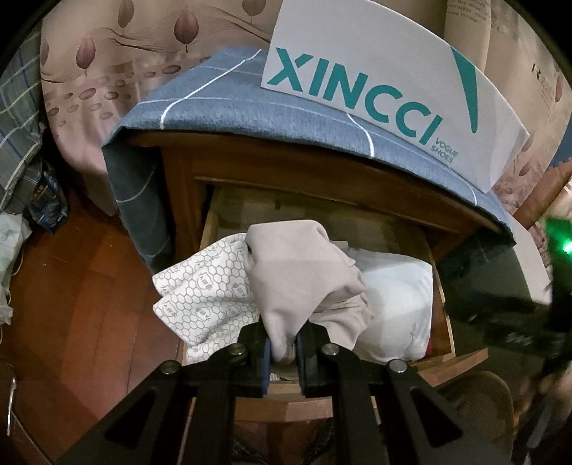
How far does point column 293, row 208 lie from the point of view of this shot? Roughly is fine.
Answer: 15 in
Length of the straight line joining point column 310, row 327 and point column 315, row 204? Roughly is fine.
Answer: 12 in
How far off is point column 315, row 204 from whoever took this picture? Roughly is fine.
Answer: 15 in
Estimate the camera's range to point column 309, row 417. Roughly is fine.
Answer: 5 in
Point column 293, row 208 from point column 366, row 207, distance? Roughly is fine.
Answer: 7 in
